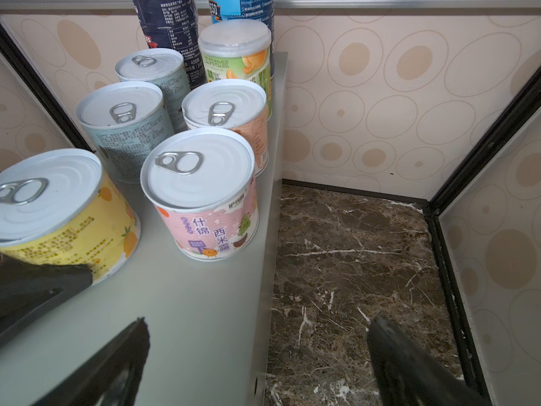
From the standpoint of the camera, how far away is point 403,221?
0.618m

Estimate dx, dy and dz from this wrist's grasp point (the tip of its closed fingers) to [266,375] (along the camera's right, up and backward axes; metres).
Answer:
(-0.002, -0.245, -0.320)

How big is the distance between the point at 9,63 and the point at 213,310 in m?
0.909

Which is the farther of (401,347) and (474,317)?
(474,317)

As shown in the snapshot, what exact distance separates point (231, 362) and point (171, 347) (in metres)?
0.039

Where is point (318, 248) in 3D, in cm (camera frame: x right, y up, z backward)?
(11.7, -10.7, -56.8)

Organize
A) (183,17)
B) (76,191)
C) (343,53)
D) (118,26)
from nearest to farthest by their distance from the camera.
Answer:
(76,191)
(183,17)
(343,53)
(118,26)

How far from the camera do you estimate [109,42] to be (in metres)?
0.532

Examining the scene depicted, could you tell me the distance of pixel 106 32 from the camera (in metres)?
0.516

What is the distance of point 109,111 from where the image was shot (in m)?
0.190

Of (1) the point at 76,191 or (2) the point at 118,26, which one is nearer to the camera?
(1) the point at 76,191

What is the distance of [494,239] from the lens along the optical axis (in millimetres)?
494

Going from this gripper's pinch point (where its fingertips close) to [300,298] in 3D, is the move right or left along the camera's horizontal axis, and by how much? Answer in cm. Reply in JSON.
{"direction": "right", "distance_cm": 6.9}

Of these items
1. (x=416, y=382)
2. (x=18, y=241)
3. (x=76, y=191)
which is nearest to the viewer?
(x=416, y=382)

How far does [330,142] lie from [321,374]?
1.615 ft

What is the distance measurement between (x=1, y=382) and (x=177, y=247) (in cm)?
11.9

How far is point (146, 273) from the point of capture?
16.6cm

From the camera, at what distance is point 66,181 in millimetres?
140

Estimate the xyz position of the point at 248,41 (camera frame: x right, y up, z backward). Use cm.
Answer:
(-2.1, 14.3, -21.2)

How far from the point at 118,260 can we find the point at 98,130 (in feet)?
0.329

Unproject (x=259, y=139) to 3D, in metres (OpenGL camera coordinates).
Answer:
(-0.010, 0.053, -0.200)

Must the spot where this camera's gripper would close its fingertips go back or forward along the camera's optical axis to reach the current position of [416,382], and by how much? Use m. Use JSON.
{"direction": "back", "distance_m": 0.026}

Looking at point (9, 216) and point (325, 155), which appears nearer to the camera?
point (9, 216)

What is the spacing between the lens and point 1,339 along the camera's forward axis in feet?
0.408

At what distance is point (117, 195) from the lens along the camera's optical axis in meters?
0.156

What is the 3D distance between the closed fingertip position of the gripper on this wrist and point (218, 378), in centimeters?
6.1

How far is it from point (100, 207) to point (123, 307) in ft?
0.217
